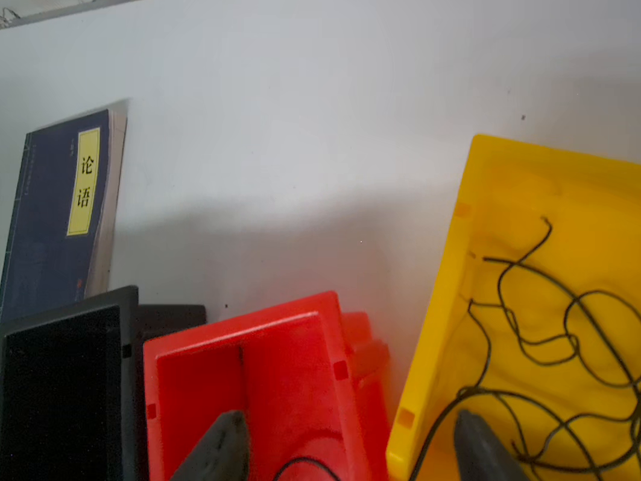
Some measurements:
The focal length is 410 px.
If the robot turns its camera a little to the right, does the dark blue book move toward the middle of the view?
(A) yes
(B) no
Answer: B
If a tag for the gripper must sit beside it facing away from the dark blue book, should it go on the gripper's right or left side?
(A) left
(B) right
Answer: B
